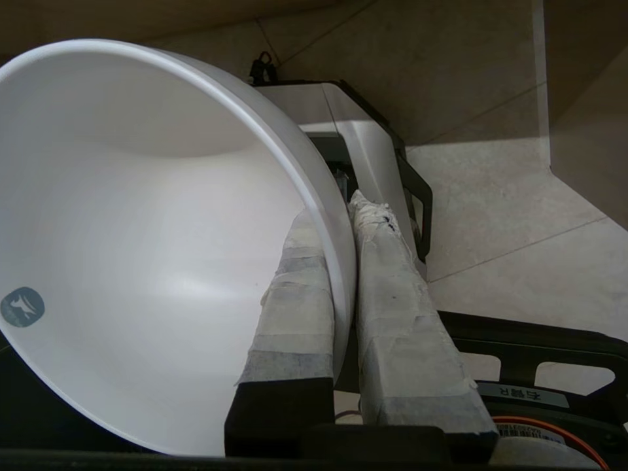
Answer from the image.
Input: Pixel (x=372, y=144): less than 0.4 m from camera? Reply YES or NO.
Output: NO.
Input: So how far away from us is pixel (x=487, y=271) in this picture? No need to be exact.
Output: 1.07 m.
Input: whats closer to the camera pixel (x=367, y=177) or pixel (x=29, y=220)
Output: Pixel (x=29, y=220).
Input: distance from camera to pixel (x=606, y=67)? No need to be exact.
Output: 0.56 m.
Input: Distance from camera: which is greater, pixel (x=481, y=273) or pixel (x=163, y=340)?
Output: Pixel (x=481, y=273).
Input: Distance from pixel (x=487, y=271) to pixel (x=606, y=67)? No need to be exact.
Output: 0.60 m.
